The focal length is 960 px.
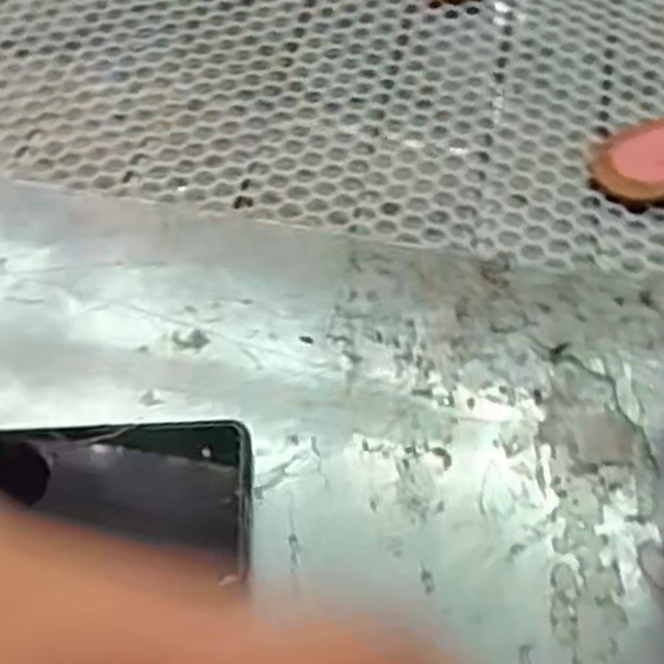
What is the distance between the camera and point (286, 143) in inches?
21.92

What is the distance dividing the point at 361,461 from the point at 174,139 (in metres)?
0.244

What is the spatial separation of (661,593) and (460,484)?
0.300ft

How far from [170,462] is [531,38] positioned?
14.78 inches

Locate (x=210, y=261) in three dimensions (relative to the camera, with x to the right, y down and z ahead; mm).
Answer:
(-59, -34, 472)

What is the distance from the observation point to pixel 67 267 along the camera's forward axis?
1.537 feet

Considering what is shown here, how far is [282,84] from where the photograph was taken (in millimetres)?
588

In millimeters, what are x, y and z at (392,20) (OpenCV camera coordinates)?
(39, -201, 625)

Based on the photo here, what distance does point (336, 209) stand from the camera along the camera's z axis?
527mm

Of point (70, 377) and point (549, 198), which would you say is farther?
point (549, 198)

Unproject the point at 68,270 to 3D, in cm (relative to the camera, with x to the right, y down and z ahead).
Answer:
(-12.6, -2.9, 46.7)

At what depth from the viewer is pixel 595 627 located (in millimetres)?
369

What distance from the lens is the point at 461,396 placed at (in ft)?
1.417

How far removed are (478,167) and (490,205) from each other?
2.8 cm

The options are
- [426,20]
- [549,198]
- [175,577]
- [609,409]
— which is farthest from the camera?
[426,20]

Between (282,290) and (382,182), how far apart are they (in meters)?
0.112

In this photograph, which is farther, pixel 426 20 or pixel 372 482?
pixel 426 20

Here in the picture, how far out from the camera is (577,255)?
1.665ft

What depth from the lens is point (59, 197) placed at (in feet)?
1.612

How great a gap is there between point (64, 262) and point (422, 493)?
0.207 meters

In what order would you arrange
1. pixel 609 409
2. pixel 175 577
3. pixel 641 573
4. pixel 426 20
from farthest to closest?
pixel 426 20, pixel 609 409, pixel 641 573, pixel 175 577

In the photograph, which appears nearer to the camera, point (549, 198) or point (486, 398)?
point (486, 398)

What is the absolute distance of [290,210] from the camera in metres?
0.524
